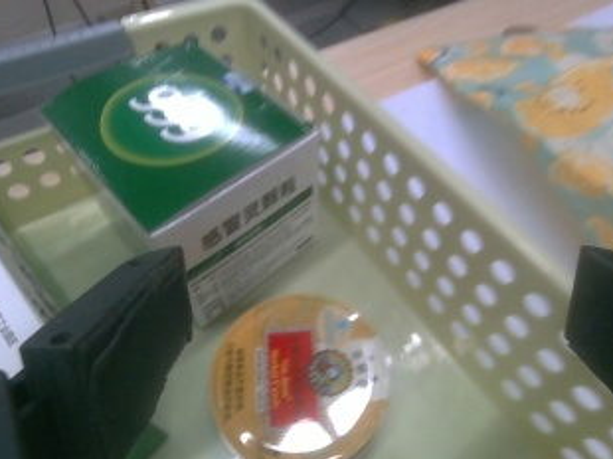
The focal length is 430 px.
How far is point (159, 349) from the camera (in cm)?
7.8
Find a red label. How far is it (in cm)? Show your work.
Location: (291, 392)
Edges: (290, 333), (294, 422)
Size in the image = sqrt((294 - 290)**2 + (422 - 333)**2) = 89 px
Actual size ~ 3.3 cm
Depth = focal length * actual size / size in the image = 430 * 3.3 / 89 = 15.9 cm
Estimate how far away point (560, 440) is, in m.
0.157
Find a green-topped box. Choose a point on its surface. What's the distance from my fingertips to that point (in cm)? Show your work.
Where the fingertips would meet: pixel (371, 266), depth ~ 11.4 cm
Green-topped box: pixel (198, 153), depth ~ 16.0 cm
Forward = object depth - fingertip depth = 16.0 - 11.4 = 4.6 cm
Right of the fingertips ~ -6.0 cm
Down from the fingertips ~ -3.9 cm
Straight-line distance = sqrt(forward**2 + right**2 + down**2) = sqrt(4.6**2 + (-6.0)**2 + (-3.9)**2) = 8.5 cm
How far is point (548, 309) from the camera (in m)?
0.136
